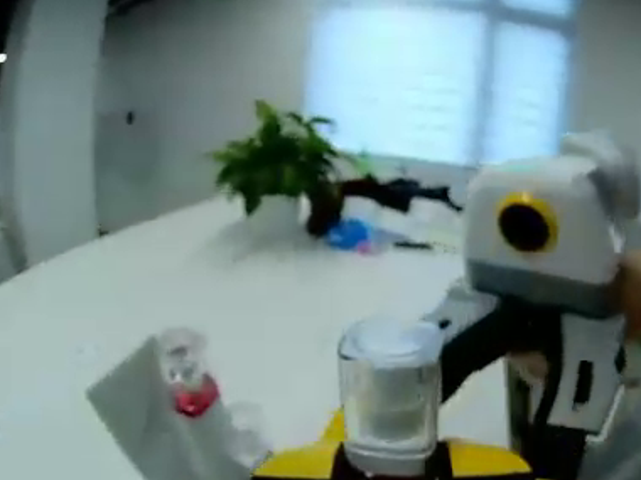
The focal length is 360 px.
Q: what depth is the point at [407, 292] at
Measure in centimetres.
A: approx. 69.1 centimetres
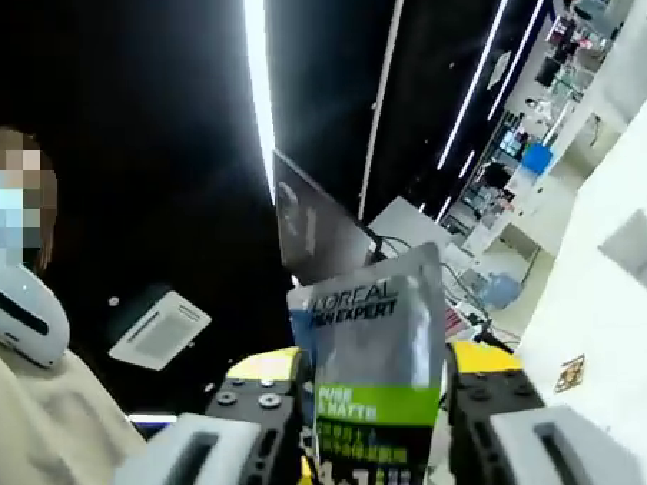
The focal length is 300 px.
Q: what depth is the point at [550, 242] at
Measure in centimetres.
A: approx. 248.4 centimetres
